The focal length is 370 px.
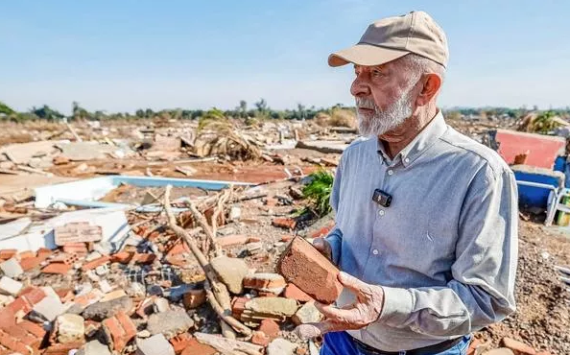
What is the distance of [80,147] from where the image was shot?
44.9 feet

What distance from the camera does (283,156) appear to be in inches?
502

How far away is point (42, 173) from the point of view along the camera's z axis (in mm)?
10316

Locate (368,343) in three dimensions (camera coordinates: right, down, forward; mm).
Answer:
(337, 676, 1507)

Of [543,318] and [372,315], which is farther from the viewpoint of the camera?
[543,318]

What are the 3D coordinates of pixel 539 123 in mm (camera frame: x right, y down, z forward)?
(9100, -1937, 13304)

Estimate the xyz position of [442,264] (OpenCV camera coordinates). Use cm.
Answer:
(56, 31, 131)

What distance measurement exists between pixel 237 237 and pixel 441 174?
4.08 metres

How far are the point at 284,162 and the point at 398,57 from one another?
427 inches

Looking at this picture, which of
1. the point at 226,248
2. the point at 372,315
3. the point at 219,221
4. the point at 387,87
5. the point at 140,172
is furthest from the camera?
the point at 140,172

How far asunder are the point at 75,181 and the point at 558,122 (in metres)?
15.1

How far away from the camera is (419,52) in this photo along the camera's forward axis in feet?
4.29

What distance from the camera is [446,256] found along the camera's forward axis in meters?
1.29

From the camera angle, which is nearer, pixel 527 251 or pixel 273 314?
pixel 273 314

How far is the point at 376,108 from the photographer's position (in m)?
1.42

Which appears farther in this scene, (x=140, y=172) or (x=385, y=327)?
(x=140, y=172)

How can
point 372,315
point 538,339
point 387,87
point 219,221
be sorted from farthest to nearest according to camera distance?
point 219,221
point 538,339
point 387,87
point 372,315

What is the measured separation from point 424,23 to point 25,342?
12.4 ft

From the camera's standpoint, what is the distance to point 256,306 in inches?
125

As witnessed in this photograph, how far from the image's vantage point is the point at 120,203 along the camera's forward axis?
6955 mm

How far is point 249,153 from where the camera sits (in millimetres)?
12668

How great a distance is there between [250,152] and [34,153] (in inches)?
292

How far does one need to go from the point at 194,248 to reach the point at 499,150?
269 inches
